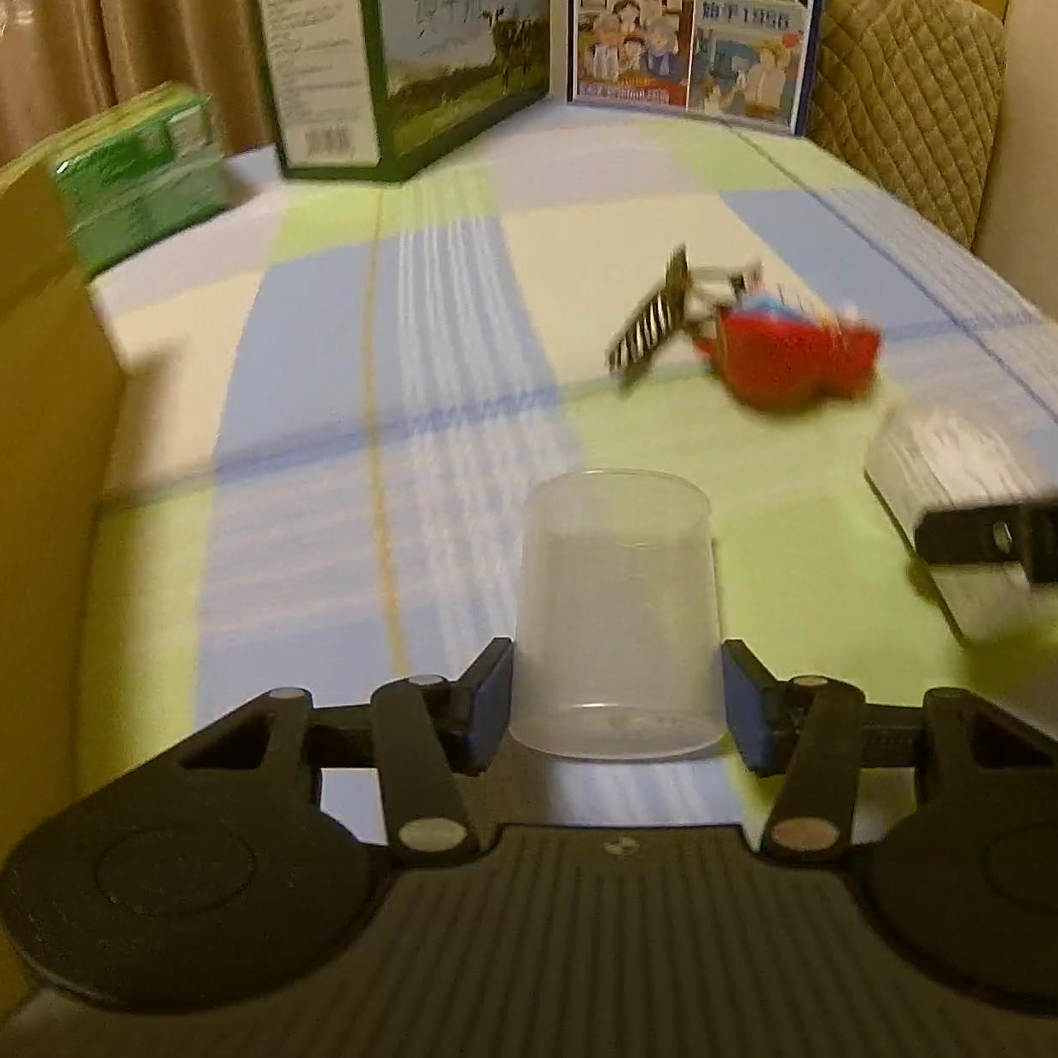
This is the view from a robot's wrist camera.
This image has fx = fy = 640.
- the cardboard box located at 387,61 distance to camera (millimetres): 325
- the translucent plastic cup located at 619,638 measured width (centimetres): 4.7
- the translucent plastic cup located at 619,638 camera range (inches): 5.4
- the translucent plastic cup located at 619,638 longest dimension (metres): 0.071
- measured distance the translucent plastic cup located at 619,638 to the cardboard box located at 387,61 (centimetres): 39.7
